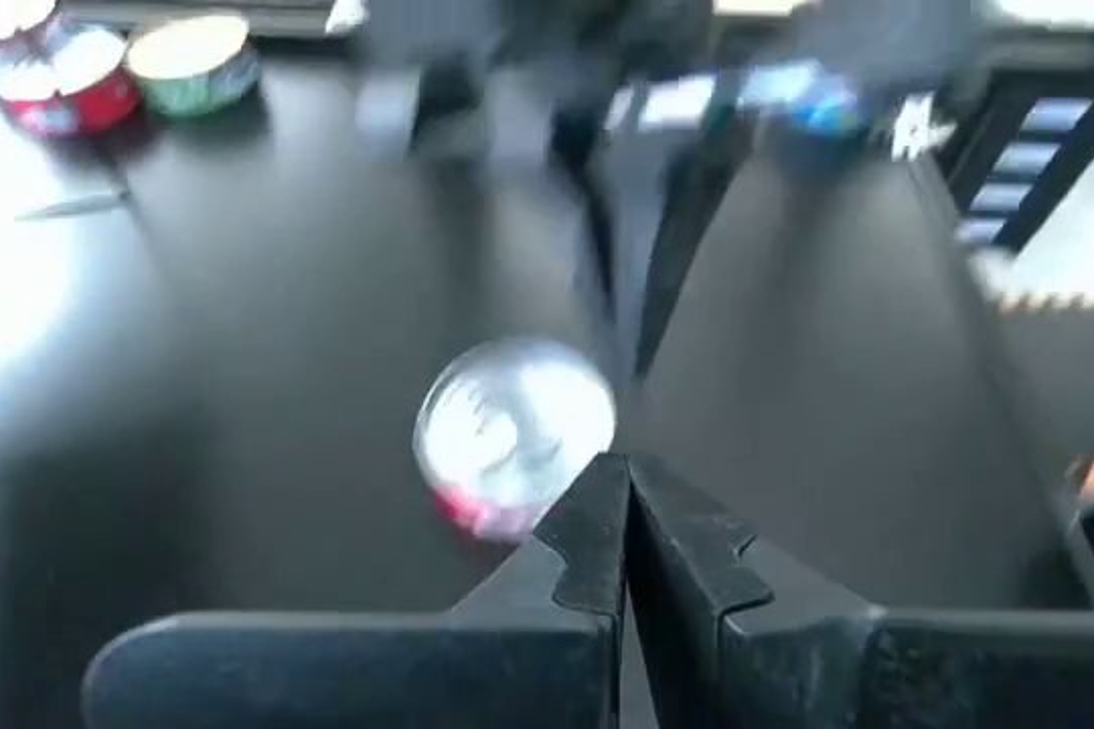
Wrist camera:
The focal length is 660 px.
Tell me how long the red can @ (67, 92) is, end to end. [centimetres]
8.4
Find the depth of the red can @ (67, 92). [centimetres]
45.4
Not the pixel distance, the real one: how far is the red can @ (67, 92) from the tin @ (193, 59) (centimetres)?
8.5
